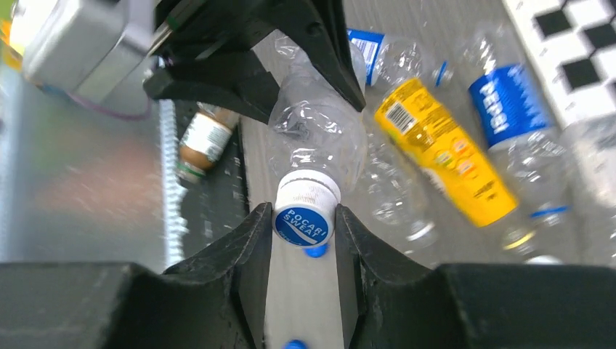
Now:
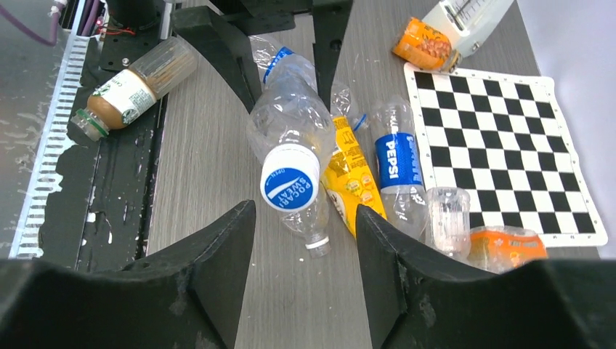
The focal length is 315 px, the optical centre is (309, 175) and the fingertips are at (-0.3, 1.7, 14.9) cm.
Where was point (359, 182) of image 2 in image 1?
[451, 152]
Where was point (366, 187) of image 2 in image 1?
[462, 155]
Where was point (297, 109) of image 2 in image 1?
[300, 121]
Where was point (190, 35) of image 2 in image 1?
[171, 95]
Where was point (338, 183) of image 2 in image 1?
[426, 159]
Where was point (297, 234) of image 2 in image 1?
[394, 227]
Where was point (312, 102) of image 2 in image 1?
[318, 104]
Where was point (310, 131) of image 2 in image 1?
[318, 143]
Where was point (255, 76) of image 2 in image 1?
[268, 88]
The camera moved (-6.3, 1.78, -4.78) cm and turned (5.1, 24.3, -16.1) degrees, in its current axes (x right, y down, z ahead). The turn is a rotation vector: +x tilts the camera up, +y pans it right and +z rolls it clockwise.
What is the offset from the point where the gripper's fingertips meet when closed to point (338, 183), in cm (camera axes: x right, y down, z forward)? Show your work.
Same point in image 1: (426, 159)
Lens distortion: small
Corrected for the turn = (426, 159) rotated by (-5.1, -24.3, 16.1) degrees = (285, 200)
Disparity in x = 285 - 338 = -53 px
Pixels from centre = 285 - 309 = -24 px
Depth = (focal length * move right - pixels from centre * move ahead) / disparity = (315 * (-6.3) - (-24) * (-4.78)) / (-53) = (-1984.5 - 114.72) / (-53) = -2099.22 / (-53) = 39.6 cm
Right of the camera = (x - centre x) * depth / focal length = (338 - 309) * 39.6 / 315 = 3.6 cm
Down from the camera = (y - centre y) * depth / focal length = (183 - 175) * 39.6 / 315 = 1.0 cm
From the fingertips = (right, down, depth) - fingertips = (3.6, 1.0, 39.6) - (-0.3, 1.7, 14.9) = (3.9, -0.7, 24.7) cm
Between the fingers? no
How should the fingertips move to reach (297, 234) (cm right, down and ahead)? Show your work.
Same point in image 1: (394, 227)
Lens distortion: small
Corrected for the turn = (394, 227) rotated by (-5.1, -24.3, 16.1) degrees = (238, 258)
Disparity in x = 238 - 297 = -59 px
Pixels from centre = 238 - 309 = -71 px
Depth = (focal length * move right - pixels from centre * move ahead) / disparity = (315 * (-6.3) - (-71) * (-4.78)) / (-59) = (-1984.5 - 339.38) / (-59) = -2323.88 / (-59) = 39.4 cm
Right of the camera = (x - centre x) * depth / focal length = (297 - 309) * 39.4 / 315 = -1.5 cm
Down from the camera = (y - centre y) * depth / focal length = (234 - 175) * 39.4 / 315 = 7.4 cm
From the fingertips = (right, down, depth) - fingertips = (-1.5, 7.4, 39.4) - (-0.3, 1.7, 14.9) = (-1.2, 5.7, 24.5) cm
Between the fingers? no
